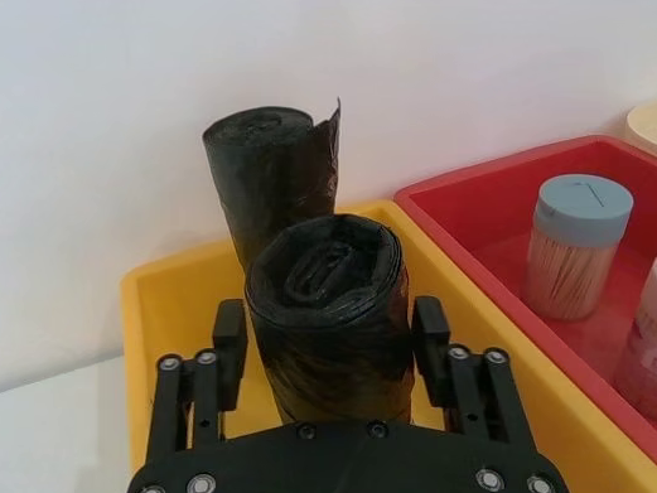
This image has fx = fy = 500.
Q: In this picture, how far from the camera is the spot at pixel x=462, y=323?
A: about 264 mm
Q: Please verify whether the lens is less than 500 mm from the spot at pixel x=182, y=49. (yes/no)
A: yes
Q: Depth-wise, which is further back, the spot at pixel x=510, y=469 or the spot at pixel x=183, y=155?
A: the spot at pixel x=183, y=155
Q: Give the depth of the spot at pixel x=508, y=14 relative to the camera.
A: about 326 mm
Q: Could you check if the spot at pixel x=481, y=415 is closer to the camera than 200 mm? (yes/no)
A: yes
Q: How far apart are the spot at pixel x=481, y=415 and the spot at pixel x=183, y=155 in real space, point to point?
A: about 234 mm
Q: What distance separates the spot at pixel x=24, y=48 from the camera?
A: about 246 mm
